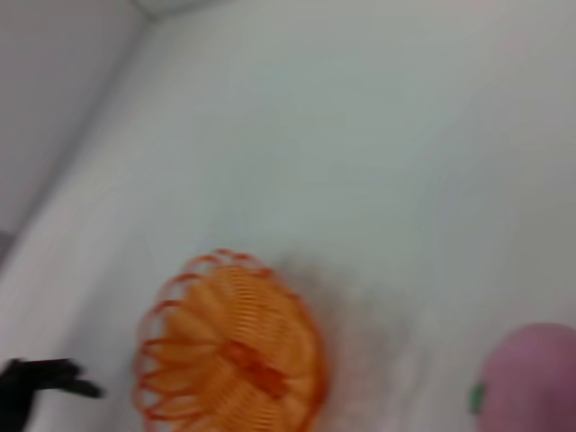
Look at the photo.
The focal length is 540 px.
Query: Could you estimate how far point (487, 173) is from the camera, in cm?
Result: about 34.0 centimeters
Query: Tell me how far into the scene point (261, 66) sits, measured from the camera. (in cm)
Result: about 63.1 centimeters
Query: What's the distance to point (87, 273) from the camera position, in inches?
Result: about 26.6 inches
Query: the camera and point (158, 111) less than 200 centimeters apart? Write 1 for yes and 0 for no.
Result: 1
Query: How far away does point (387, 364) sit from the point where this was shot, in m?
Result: about 0.324 meters
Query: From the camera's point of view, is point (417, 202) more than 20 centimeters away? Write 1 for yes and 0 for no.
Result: 1
